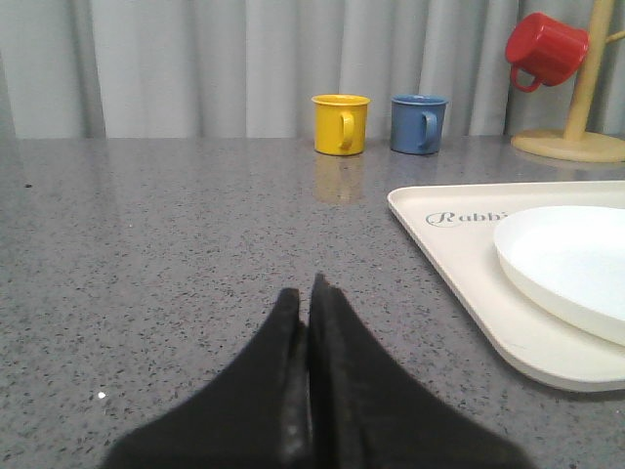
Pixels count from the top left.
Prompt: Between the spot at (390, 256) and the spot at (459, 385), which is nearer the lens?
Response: Of the two, the spot at (459, 385) and the spot at (390, 256), the one nearest the camera is the spot at (459, 385).

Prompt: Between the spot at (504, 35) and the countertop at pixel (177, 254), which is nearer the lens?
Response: Of the two, the countertop at pixel (177, 254) and the spot at (504, 35), the one nearest the camera is the countertop at pixel (177, 254).

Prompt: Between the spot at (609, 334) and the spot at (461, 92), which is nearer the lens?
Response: Of the two, the spot at (461, 92) and the spot at (609, 334), the one nearest the camera is the spot at (609, 334).

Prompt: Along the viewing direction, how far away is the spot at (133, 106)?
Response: In this image, the depth of the spot at (133, 106) is roughly 26.5 in.

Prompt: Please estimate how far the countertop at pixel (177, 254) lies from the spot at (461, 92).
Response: The direct distance between the countertop at pixel (177, 254) and the spot at (461, 92) works out to 21.2 in.

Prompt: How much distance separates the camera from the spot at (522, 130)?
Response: The spot at (522, 130) has a depth from the camera of 28.8 in.

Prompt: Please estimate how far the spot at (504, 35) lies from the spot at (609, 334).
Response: Straight-line distance, the spot at (504, 35) to the spot at (609, 334): 21.8 in.

